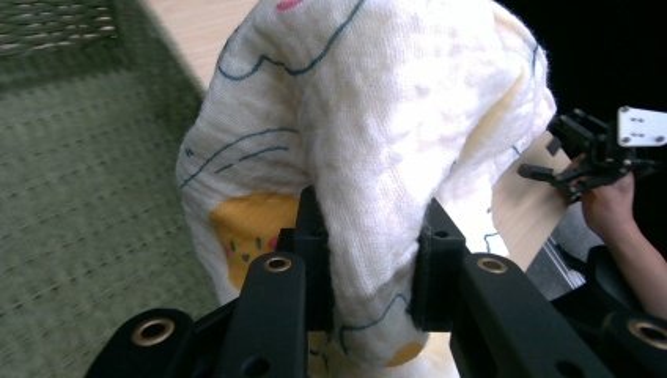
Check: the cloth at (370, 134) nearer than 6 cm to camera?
Nope
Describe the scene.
Black gripper jaws are pinching a white cloth printed with blue lines and yellow patches above a light wooden surface. A green woven container is on the left. On the right, a person's hand and forearm can be seen next to another black device with a white plate.
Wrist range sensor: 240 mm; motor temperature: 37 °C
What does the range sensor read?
The wrist range sensor reads 240 mm.
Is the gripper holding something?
Yes, it is.
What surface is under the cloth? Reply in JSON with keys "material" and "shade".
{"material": "wood", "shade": "light"}
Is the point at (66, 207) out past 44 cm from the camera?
Nope
